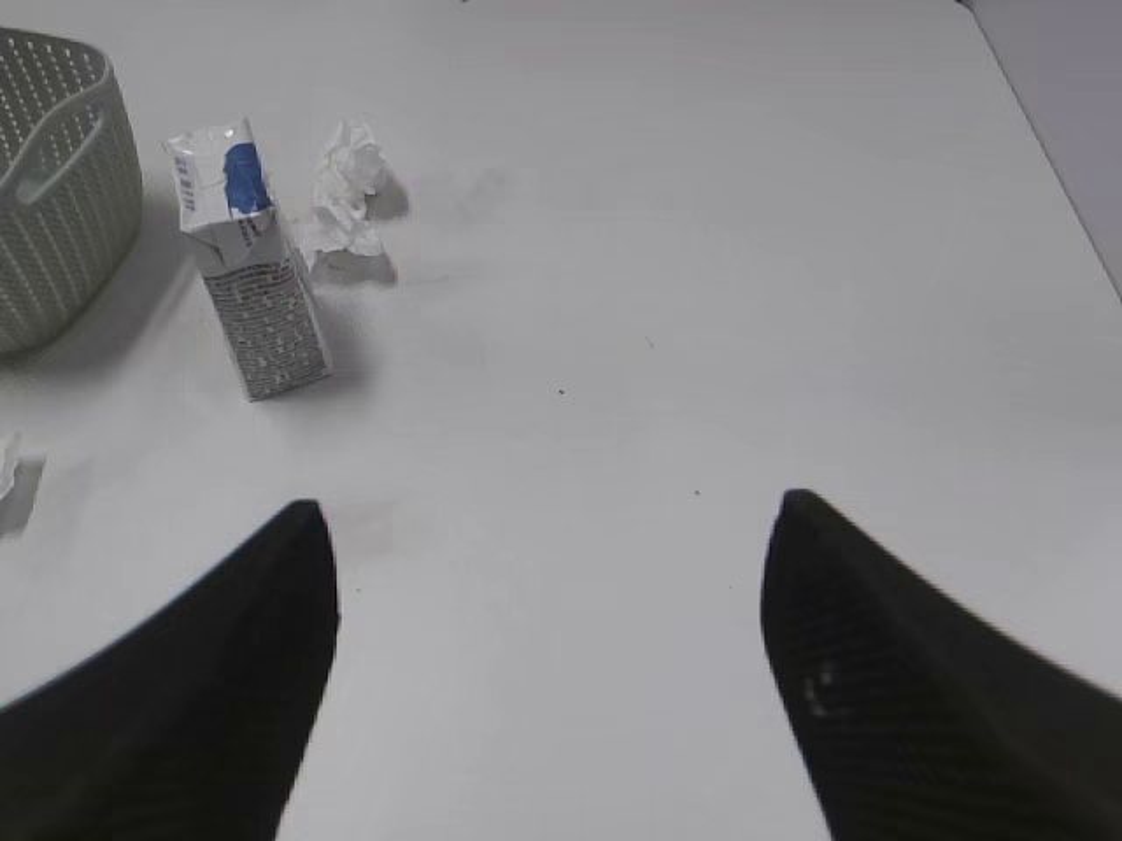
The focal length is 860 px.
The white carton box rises 4 in from the tabletop.
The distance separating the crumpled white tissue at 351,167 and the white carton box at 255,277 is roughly 5 in.
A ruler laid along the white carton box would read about 4 in.
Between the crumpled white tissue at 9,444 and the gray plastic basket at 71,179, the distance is 5 in.
